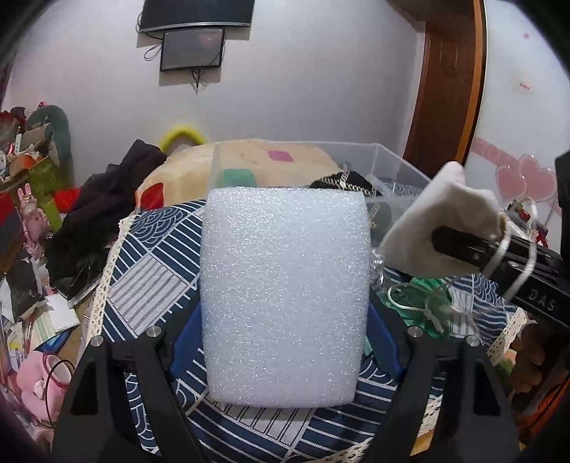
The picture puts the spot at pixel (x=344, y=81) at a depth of 141.5 cm.
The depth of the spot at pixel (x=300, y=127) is 155.6 cm.
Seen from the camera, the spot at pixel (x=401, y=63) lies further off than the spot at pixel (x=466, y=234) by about 131.1 cm.
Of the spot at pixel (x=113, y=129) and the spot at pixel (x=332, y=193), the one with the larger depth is the spot at pixel (x=113, y=129).
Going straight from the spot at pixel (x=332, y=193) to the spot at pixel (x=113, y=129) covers 161.6 cm.
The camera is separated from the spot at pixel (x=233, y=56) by 105.9 cm.
